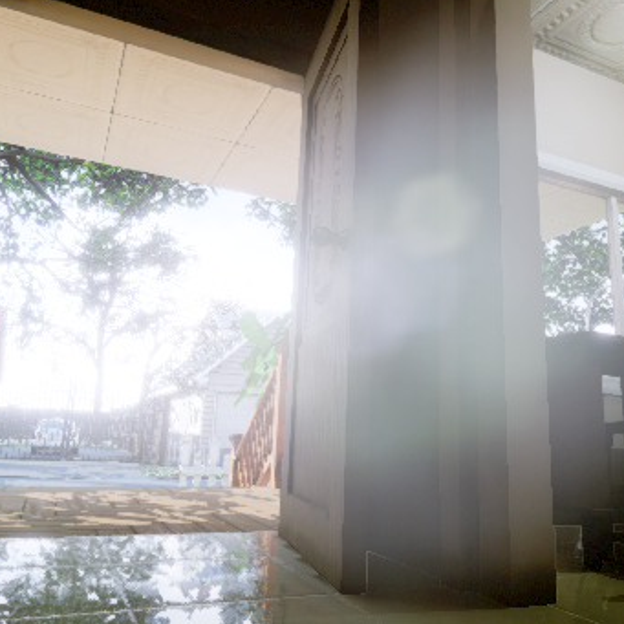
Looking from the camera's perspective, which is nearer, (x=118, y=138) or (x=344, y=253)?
(x=344, y=253)

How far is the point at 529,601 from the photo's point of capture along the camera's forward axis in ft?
4.88

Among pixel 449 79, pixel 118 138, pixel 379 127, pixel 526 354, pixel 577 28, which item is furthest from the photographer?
pixel 118 138

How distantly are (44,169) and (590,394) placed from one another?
68.8ft

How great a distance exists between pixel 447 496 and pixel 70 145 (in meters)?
4.73

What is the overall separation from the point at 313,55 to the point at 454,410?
1.78 metres

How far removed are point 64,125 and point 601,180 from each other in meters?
4.09

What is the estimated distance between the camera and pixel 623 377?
9.62 feet

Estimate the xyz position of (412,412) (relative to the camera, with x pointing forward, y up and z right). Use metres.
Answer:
(2.00, -0.34, 0.35)

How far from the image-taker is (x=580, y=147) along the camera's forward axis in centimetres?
358

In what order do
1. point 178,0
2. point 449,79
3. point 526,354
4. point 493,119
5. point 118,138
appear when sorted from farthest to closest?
1. point 118,138
2. point 178,0
3. point 449,79
4. point 493,119
5. point 526,354

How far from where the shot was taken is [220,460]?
23.8 m

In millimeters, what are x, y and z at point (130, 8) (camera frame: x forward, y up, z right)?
(2558, 1331, -787)

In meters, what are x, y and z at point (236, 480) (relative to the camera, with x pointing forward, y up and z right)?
(5.52, -1.56, -0.69)

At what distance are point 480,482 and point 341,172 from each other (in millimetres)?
1134

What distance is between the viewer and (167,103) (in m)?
4.42

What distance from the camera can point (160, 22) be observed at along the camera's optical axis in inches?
102

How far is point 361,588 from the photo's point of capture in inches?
61.4

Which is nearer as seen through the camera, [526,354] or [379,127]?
[526,354]

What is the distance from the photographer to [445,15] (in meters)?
2.03

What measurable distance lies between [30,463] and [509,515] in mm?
21924

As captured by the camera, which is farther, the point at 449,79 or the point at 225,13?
the point at 225,13

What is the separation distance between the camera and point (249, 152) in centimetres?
513
